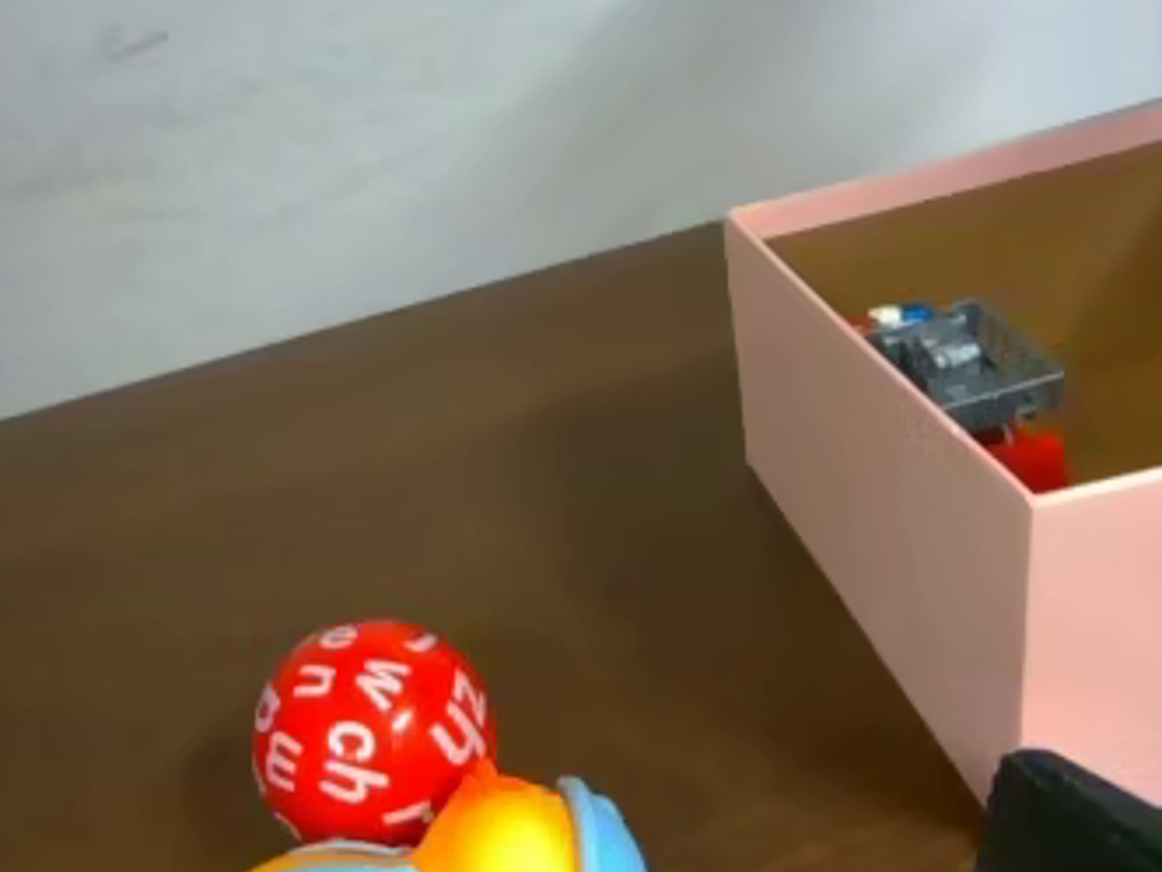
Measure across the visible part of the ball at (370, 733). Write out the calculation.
Actual span ≈ 6.2 cm
Opposite edges: (257, 733), (491, 733)
Span in the image = 491 - 257 = 234 px
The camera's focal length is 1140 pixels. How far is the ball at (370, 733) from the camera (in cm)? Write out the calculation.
Depth = focal length * actual span / span in the image = 1140 * 6.2 / 234 = 30.2 cm
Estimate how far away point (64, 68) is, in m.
0.56
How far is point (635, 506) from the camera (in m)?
0.43
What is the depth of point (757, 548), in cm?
39.3
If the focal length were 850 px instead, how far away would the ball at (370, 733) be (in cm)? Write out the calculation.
Depth = focal length * actual span / span in the image = 850 * 6.2 / 234 = 22.5 cm
